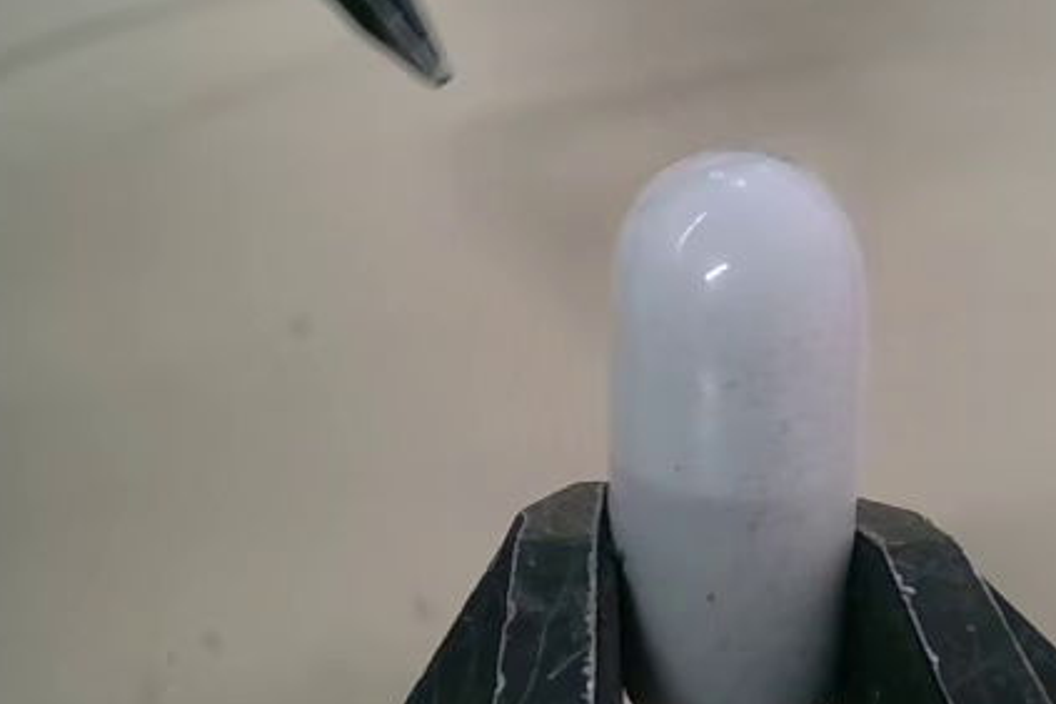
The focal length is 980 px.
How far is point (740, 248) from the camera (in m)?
0.07
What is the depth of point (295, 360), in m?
0.20
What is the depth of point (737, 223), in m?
0.07
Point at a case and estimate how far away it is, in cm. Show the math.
Pixel: (735, 438)
Edge pixels: (610, 449), (860, 461)
Apparent size = sqrt((860 - 610)^2 + (461 - 449)^2) = 250 px
Real size: about 2.0 cm
Depth = focal length * real size / apparent size = 980 * 2.0 / 250 = 7.8 cm
